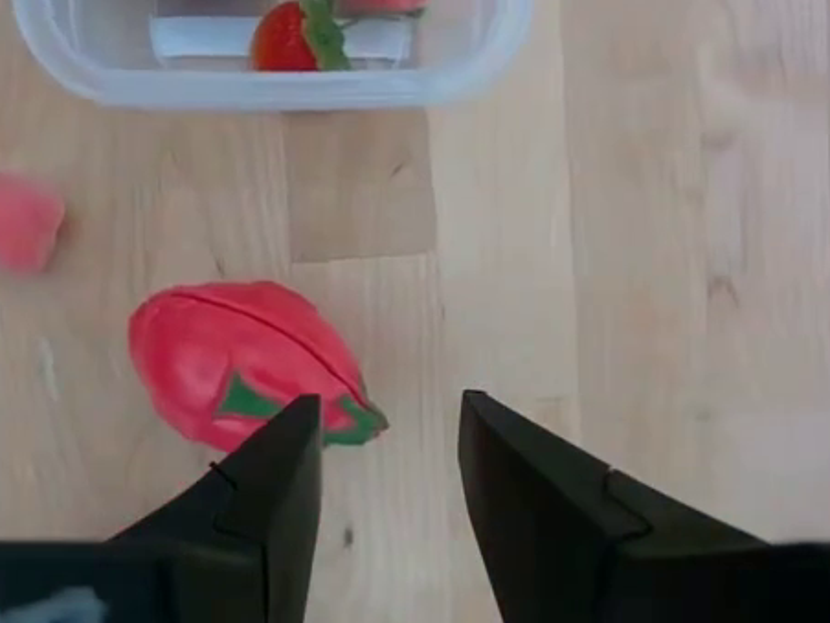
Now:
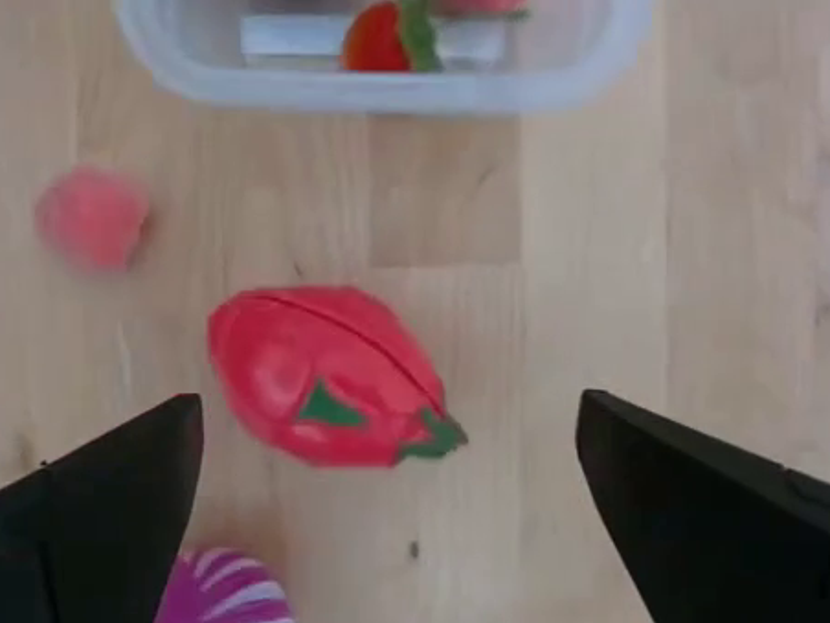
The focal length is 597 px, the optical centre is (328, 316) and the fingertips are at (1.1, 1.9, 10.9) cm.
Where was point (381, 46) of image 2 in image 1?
[288, 46]
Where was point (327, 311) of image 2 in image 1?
[245, 306]
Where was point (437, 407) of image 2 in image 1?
[356, 393]
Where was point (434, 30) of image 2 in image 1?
[339, 29]
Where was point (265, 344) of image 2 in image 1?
[184, 341]
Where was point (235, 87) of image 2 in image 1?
[143, 89]
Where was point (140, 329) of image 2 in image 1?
[61, 335]
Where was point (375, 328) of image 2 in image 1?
[292, 321]
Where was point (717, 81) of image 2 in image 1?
[608, 73]
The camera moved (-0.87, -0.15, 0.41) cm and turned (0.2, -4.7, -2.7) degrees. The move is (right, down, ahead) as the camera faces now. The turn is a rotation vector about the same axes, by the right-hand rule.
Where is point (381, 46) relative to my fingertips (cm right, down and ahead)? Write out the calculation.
In image 1: (288, 46)
Lens distortion: small
Corrected for the turn = (288, 46) rotated by (-0.2, 4.7, 2.7) degrees = (350, 48)
Disparity in x = 350 − 381 = -31 px
Pixels from centre = 350 − 328 = 22 px
Depth = (focal length × move right − pixels from centre × move ahead) ÷ disparity = (597 × (-0.87) − 22 × 0.41) ÷ (-31) = (-519.39 − 9.02) ÷ (-31) = -528.41 ÷ (-31) = 17.0 cm
Right of the camera = (x − centre x) × depth ÷ focal length = (381 − 328) × 17.0 ÷ 597 = 1.5 cm
Down from the camera = (y − centre y) × depth ÷ focal length = (46 − 316) × 17.0 ÷ 597 = -7.7 cm
Offset = (right, down, depth) − fingertips = (1.5, -7.7, 17.0) − (1.1, 1.9, 10.9) = (0.4, -9.6, 6.1) cm
Would the fingertips close on that exact spot? no
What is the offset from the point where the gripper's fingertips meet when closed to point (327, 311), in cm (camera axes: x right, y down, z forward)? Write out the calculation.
In image 1: (245, 306)
Lens distortion: small
Corrected for the turn = (245, 306) rotated by (-0.2, 4.7, 2.7) degrees = (295, 305)
Disparity in x = 295 − 327 = -32 px
Pixels from centre = 295 − 328 = -33 px
Depth = (focal length × move right − pixels from centre × move ahead) ÷ disparity = (597 × (-0.87) − (-33) × 0.41) ÷ (-32) = (-519.39 − (-13.53)) ÷ (-32) = -505.86 ÷ (-32) = 15.8 cm
Right of the camera = (x − centre x) × depth ÷ focal length = (327 − 328) × 15.8 ÷ 597 = 0.0 cm
Down from the camera = (y − centre y) × depth ÷ focal length = (311 − 316) × 15.8 ÷ 597 = -0.1 cm
Offset = (right, down, depth) − fingertips = (0.0, -0.1, 15.8) − (1.1, 1.9, 10.9) = (-1.1, -2.0, 4.9) cm
Would the fingertips close on that exact spot? no
